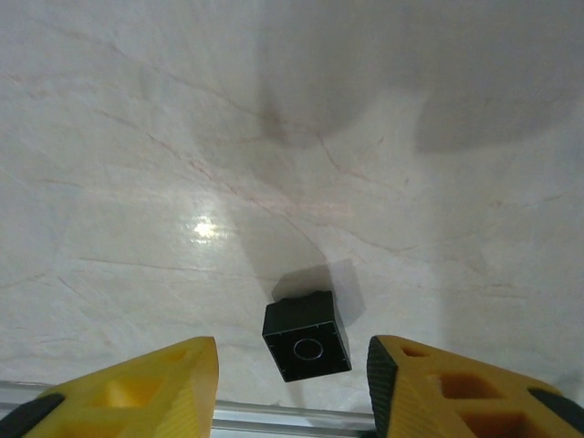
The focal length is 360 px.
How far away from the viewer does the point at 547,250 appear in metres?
0.15

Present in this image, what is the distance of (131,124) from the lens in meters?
0.14

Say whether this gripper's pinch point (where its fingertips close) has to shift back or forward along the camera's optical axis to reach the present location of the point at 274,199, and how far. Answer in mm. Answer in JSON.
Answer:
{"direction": "forward", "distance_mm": 54}

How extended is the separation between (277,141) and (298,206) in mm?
28

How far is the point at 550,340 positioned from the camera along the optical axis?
0.577 feet

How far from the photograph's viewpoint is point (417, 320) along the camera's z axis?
173 mm

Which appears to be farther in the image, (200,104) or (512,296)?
(512,296)

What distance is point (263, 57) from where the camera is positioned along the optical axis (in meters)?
0.12

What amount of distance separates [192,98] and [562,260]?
0.17 m

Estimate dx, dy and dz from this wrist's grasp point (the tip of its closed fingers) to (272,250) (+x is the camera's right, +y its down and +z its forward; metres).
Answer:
(-0.008, -0.022, 0.065)

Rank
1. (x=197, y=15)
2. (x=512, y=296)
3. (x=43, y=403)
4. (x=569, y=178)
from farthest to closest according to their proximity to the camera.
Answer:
(x=512, y=296), (x=569, y=178), (x=197, y=15), (x=43, y=403)

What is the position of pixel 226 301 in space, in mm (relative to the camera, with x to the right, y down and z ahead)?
(-29, 39, 173)

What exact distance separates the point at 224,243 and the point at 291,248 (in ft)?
0.10

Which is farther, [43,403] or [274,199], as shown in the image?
[274,199]

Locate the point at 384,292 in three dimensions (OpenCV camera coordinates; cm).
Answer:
(4.5, 3.4, 16.6)

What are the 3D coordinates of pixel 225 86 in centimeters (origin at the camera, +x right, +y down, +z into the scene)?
(-2.2, -4.8, 12.7)

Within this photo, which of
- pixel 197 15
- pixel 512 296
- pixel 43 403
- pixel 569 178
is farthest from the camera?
pixel 512 296

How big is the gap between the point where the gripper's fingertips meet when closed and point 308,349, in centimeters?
6.5

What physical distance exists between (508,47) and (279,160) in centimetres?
8.6

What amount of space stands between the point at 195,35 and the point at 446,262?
0.442 ft

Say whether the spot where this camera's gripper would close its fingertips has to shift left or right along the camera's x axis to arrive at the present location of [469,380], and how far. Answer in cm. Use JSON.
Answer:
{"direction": "right", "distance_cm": 3.4}

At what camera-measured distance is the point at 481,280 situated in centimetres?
16.1

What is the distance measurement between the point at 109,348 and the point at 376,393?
0.16m

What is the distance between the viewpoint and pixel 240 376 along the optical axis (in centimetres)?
19.7

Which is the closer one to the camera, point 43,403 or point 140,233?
point 43,403

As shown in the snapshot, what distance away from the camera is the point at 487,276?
160 millimetres

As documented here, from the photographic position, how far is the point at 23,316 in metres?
0.18
